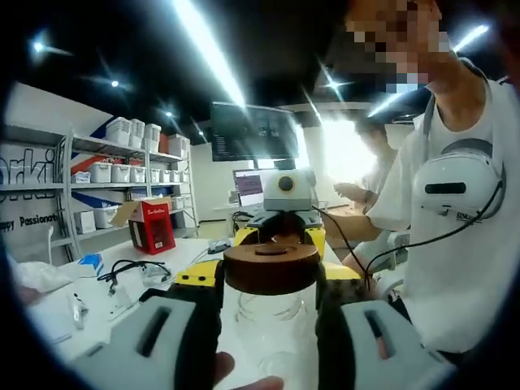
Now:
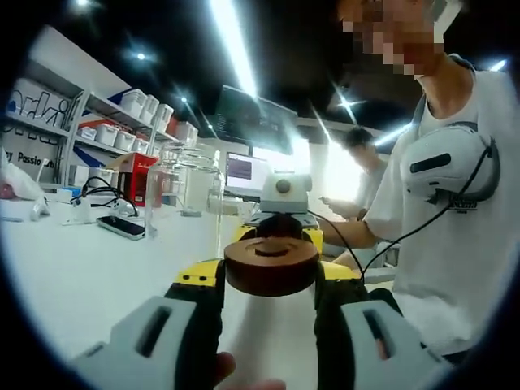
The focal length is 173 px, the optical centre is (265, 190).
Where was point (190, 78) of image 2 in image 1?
[171, 91]
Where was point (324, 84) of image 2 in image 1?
[310, 66]
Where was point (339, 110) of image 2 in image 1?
[326, 90]
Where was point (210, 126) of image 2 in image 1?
[200, 133]
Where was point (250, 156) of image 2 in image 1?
[256, 168]
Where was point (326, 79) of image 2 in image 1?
[311, 61]
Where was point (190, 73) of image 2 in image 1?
[169, 86]
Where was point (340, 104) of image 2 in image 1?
[327, 85]
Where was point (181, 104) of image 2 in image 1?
[167, 119]
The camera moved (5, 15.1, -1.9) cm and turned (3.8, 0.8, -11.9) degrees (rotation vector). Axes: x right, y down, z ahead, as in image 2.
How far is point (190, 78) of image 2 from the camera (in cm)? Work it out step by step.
Same point in image 1: (171, 91)
Lens distortion: too large to triangulate
Depth by eye: about 246.5 cm
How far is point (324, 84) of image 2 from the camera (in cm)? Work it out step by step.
Same point in image 1: (310, 66)
Lens distortion: too large to triangulate
Depth by eye: about 261.9 cm
